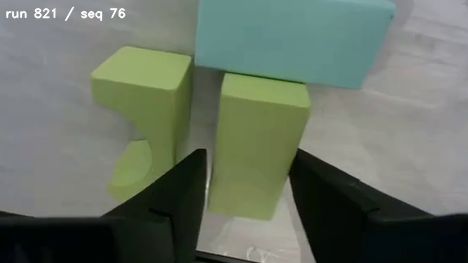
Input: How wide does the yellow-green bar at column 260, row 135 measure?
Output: 2.8 centimetres
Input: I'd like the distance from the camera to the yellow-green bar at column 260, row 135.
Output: 9.1 centimetres
